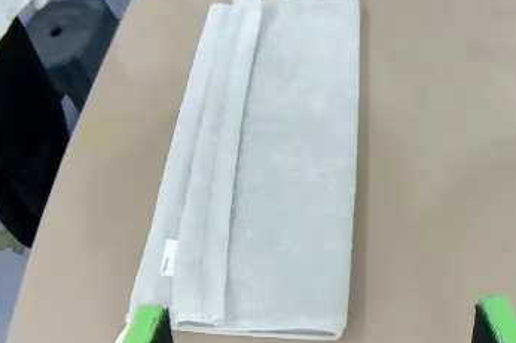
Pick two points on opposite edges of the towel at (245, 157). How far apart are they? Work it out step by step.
True size ≈ 16.3 cm
Opposite edges: (170, 151), (356, 167)
Apparent size = √((356 − 170)² + (167 − 151)²) = 187 px
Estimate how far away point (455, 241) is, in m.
0.399
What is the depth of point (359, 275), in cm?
39.2
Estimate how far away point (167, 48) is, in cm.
54.1
